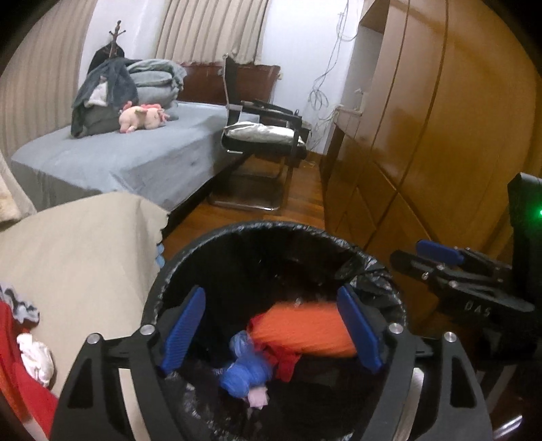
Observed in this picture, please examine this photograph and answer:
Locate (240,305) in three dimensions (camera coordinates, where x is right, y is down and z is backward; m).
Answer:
(-0.052, 0.123, -0.331)

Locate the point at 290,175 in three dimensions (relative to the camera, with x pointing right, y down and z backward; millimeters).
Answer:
(107, -319, -1158)

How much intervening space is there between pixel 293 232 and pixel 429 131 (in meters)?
0.450

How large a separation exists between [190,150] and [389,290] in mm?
1005

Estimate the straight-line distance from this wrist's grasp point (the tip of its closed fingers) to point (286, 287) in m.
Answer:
0.258

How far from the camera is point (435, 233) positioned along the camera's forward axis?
12.86 inches

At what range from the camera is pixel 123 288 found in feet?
0.670

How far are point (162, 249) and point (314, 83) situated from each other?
229.0 centimetres

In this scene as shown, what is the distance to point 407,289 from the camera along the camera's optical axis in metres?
0.372

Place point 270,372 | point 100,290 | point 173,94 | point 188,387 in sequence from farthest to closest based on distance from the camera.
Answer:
point 173,94 → point 270,372 → point 100,290 → point 188,387

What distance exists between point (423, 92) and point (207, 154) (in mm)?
1089

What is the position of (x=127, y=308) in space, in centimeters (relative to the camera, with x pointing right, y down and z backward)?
(-16.8, 8.9, -18.8)

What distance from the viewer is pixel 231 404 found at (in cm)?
21.7

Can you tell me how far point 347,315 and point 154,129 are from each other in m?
1.247

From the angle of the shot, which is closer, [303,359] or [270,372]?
[270,372]

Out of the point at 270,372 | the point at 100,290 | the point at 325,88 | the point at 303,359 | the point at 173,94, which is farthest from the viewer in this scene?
the point at 325,88

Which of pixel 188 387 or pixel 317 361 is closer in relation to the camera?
pixel 188 387

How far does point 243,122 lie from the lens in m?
1.202

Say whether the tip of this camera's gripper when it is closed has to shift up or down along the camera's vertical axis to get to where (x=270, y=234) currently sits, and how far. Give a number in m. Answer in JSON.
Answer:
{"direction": "up", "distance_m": 0.029}

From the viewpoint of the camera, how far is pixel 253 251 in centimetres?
33.4

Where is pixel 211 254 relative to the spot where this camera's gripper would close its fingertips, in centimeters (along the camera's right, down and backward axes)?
(-8.4, -0.2, -15.4)

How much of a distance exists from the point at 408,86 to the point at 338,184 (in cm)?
82.4

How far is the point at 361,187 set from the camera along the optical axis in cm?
82.6

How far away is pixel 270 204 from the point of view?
1.363 meters

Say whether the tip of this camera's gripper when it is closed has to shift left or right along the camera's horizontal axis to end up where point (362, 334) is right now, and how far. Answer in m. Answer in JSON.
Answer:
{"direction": "right", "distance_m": 0.041}

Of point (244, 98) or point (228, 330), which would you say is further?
point (244, 98)

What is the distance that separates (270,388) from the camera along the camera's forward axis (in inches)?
10.51
